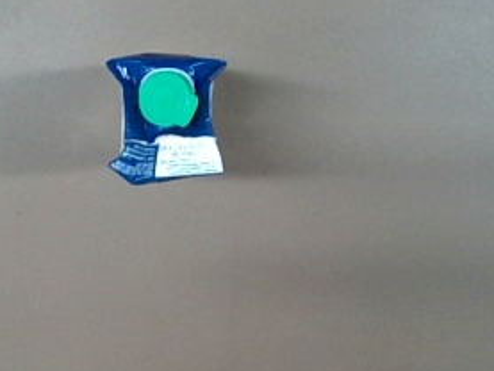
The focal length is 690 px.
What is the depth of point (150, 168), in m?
0.399
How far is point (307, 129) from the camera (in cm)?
59.0
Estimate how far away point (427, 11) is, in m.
0.568
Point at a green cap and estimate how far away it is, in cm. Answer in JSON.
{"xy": [168, 102], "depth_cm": 38.7}
